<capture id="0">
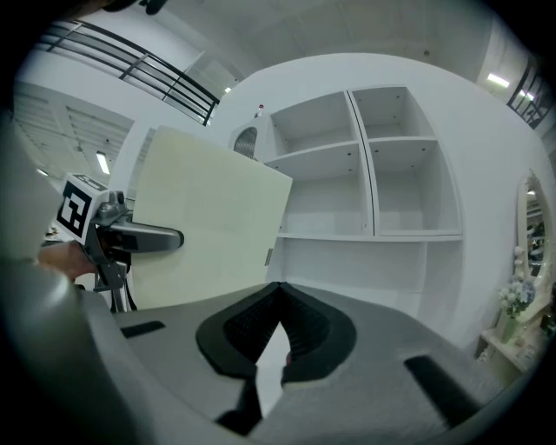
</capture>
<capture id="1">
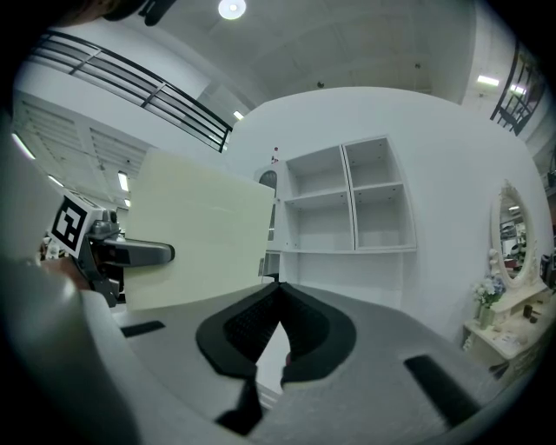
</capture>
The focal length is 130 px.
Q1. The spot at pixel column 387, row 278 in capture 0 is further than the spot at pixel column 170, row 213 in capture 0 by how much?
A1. 303 millimeters

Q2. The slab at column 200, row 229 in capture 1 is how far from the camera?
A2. 178 millimeters

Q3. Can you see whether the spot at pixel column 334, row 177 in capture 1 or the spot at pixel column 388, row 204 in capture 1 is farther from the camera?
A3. the spot at pixel column 334, row 177 in capture 1

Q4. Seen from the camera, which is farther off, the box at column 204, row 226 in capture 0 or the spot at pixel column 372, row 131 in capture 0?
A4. the spot at pixel column 372, row 131 in capture 0

